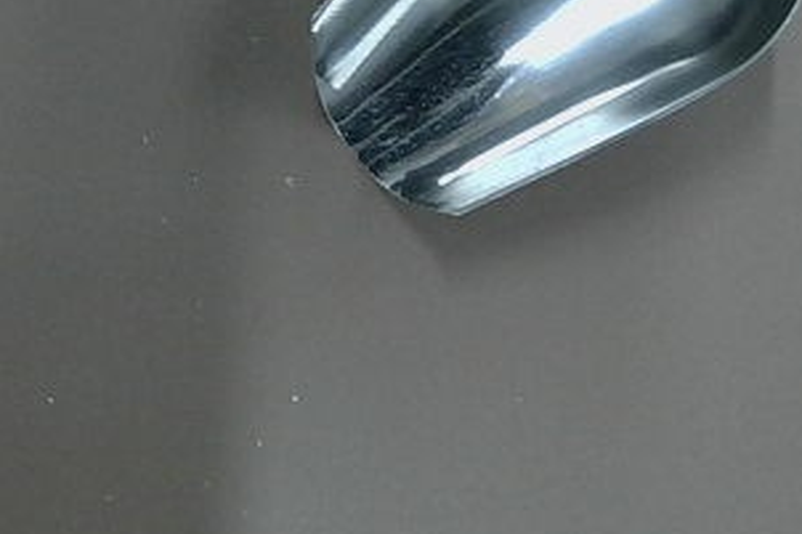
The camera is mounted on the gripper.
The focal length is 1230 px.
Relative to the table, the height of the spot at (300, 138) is 0.0in.
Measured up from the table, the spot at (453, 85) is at 0.8in.
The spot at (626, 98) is 0.8in above the table.
